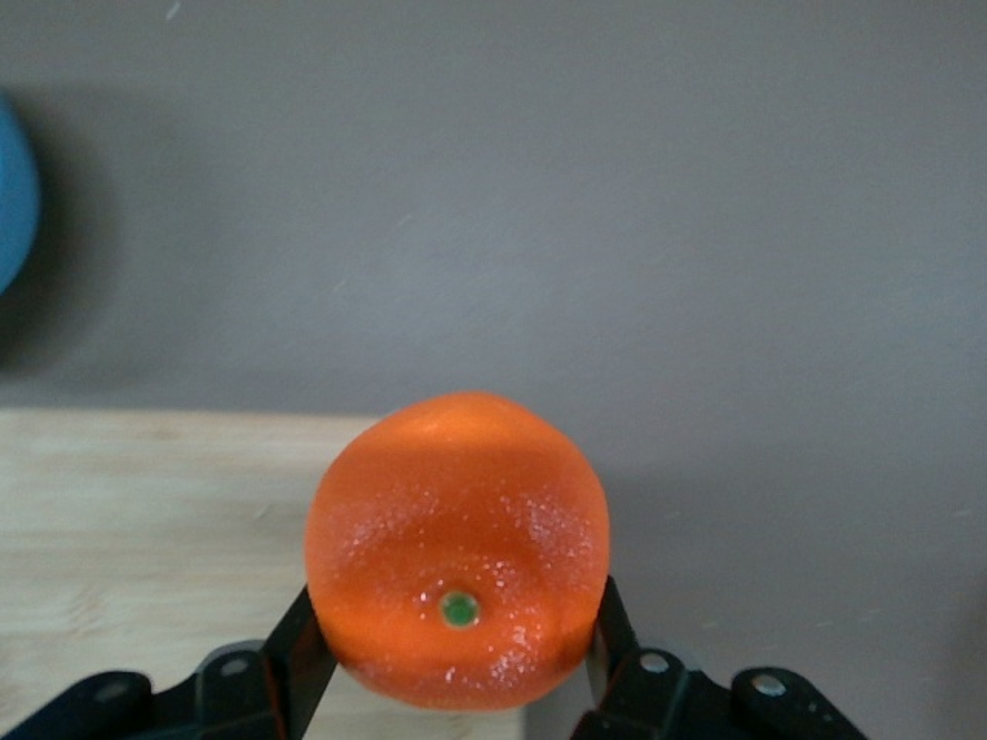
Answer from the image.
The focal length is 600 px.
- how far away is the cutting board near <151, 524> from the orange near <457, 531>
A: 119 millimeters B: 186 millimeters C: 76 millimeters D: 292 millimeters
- B
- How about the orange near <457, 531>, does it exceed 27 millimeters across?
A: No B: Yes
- B
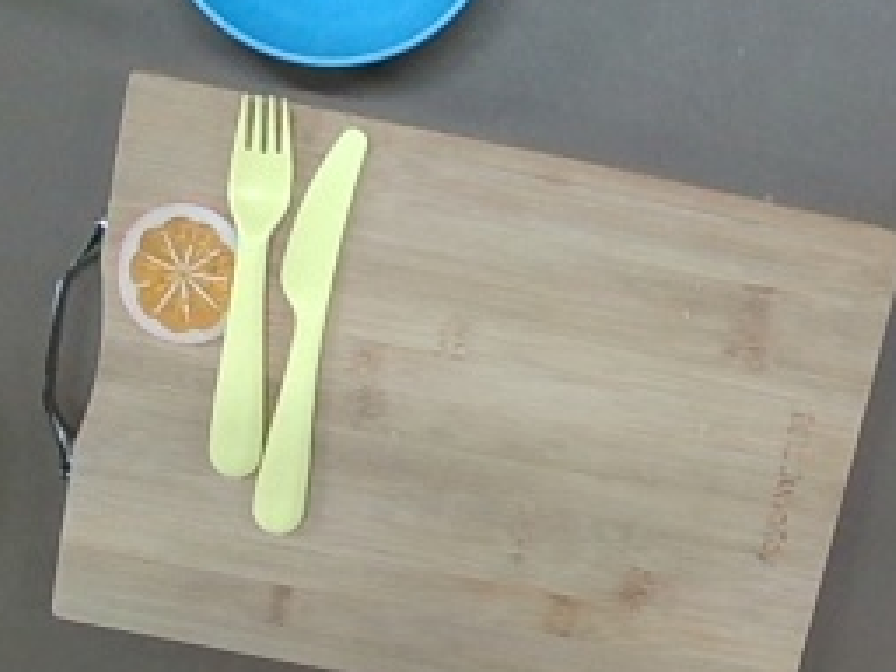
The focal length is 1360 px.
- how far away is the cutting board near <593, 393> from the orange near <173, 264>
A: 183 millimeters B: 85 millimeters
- A
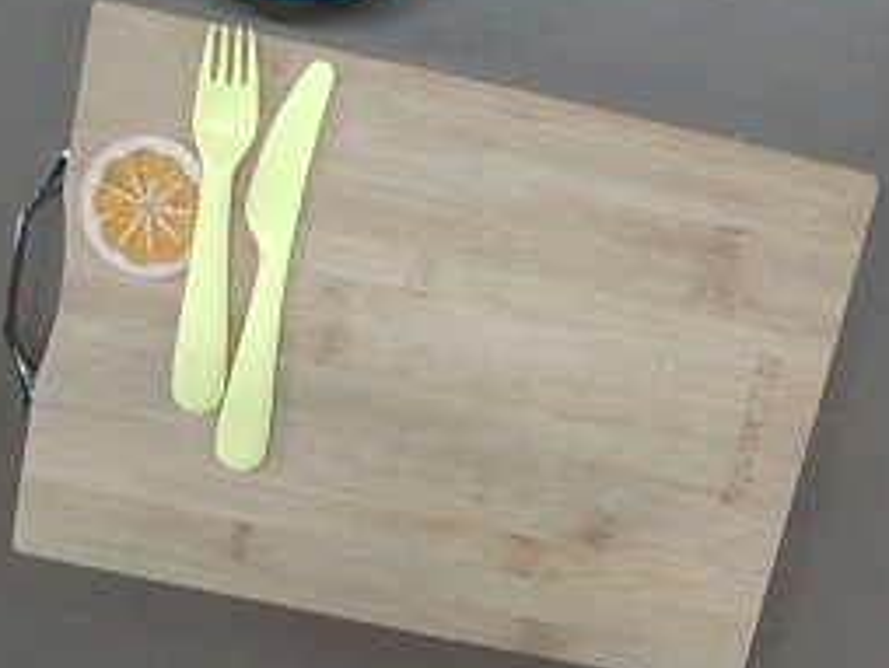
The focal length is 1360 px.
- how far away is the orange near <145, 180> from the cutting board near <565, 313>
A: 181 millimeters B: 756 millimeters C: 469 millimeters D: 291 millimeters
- A
